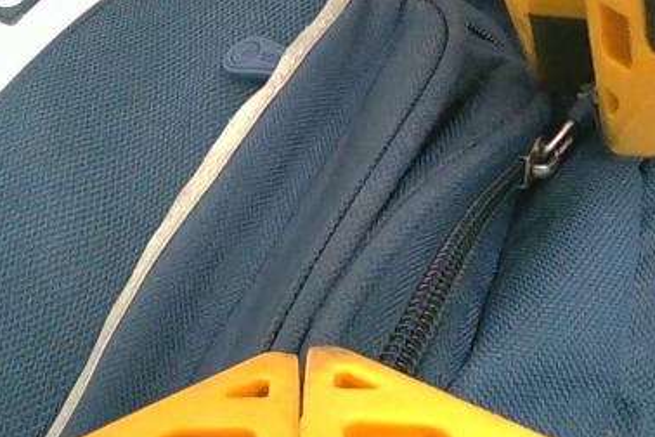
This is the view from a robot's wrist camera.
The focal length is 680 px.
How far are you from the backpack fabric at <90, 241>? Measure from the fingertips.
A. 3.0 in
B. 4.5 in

A

